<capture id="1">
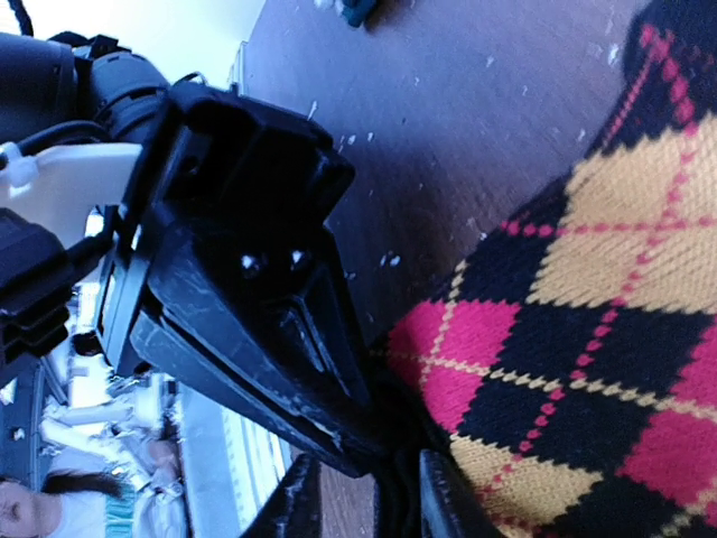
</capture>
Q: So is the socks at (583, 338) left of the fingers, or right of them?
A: Right
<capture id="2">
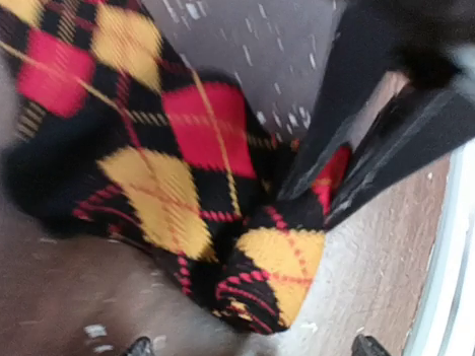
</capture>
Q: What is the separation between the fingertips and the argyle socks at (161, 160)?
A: About 8.1 centimetres
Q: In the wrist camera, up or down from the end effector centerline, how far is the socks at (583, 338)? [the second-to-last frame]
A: Up 4.8 centimetres
